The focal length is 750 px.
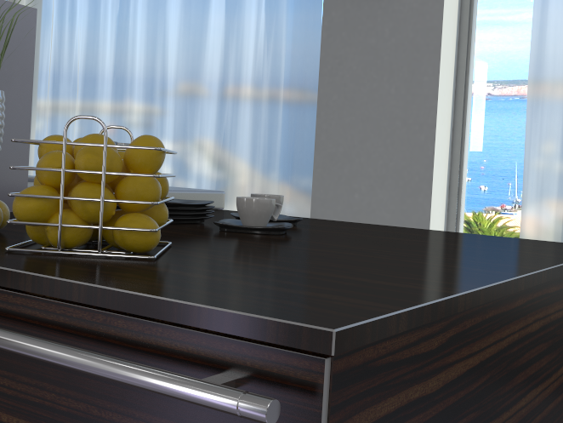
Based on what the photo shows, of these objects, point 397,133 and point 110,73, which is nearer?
point 397,133

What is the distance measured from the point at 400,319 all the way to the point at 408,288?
151 mm

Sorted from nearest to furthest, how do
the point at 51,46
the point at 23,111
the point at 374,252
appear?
the point at 374,252
the point at 23,111
the point at 51,46

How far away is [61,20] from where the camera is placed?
5744 mm

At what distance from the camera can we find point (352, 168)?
4326 mm

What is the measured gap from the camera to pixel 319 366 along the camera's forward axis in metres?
0.59

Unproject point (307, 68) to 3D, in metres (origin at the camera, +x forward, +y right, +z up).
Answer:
(4.55, 0.16, 0.87)

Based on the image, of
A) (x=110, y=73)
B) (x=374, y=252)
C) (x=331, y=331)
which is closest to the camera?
(x=331, y=331)

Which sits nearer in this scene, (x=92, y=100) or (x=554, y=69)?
(x=554, y=69)

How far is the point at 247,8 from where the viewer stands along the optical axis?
484 cm

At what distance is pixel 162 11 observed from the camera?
5236 millimetres

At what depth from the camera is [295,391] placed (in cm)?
61

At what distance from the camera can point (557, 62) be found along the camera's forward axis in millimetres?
3772

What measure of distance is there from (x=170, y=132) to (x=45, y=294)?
4440 mm

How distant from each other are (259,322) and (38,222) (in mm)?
430

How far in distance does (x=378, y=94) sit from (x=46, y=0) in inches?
122

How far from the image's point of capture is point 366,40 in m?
4.27

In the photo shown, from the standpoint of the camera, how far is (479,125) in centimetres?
421

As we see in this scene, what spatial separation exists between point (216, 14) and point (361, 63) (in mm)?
1195

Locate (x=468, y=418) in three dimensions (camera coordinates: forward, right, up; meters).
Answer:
(0.89, 0.22, -0.24)

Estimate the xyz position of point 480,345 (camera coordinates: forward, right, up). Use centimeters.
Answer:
(91, 24, -16)

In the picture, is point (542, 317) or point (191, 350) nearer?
point (191, 350)

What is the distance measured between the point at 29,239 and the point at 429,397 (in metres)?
0.62
